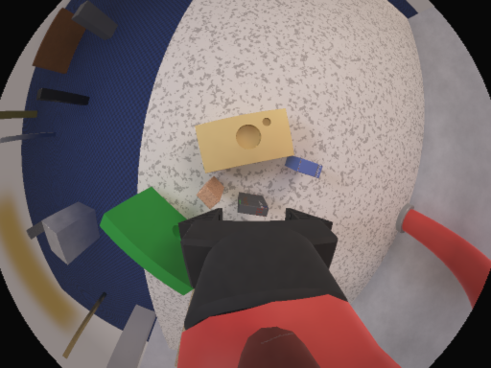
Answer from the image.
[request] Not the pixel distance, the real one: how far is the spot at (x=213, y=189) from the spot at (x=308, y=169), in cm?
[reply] 12.6 cm
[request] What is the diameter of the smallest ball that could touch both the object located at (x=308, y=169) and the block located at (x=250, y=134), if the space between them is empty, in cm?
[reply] 0.4 cm
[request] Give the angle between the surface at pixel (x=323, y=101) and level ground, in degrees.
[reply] 0°
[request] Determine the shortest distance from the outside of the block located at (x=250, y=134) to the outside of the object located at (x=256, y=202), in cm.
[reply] 4.7 cm
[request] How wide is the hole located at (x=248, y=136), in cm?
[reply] 3.3 cm
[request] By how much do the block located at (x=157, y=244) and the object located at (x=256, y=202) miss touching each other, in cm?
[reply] 9.2 cm
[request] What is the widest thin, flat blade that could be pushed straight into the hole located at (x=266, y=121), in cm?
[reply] 1.1 cm
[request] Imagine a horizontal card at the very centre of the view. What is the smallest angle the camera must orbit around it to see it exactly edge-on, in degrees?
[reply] 76°
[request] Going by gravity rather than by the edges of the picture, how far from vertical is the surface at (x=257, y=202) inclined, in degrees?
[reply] 1°
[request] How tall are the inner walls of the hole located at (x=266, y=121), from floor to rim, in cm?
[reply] 0.7 cm
